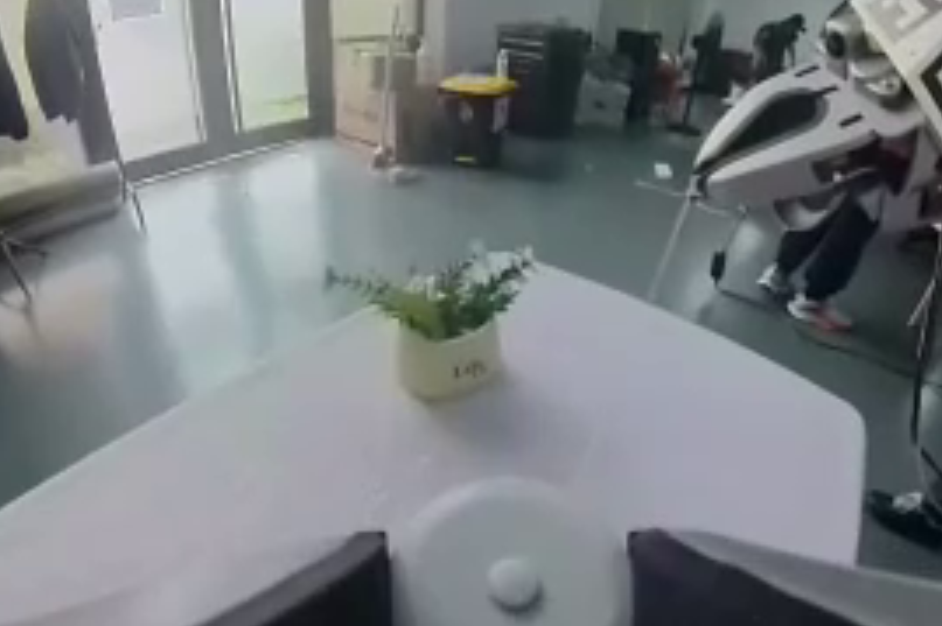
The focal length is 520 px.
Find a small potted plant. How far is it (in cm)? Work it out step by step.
Pixel: (449, 316)
Edge pixels: (433, 274), (454, 398)
Apparent size = √((454 - 433)² + (398 - 274)²) = 126 px
True size ≈ 14.5 cm
Depth = focal length · true size / apparent size = 520 · 14.5 / 126 = 59.8 cm
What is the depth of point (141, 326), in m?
1.821
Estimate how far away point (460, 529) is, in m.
0.096
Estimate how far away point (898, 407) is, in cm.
179.2
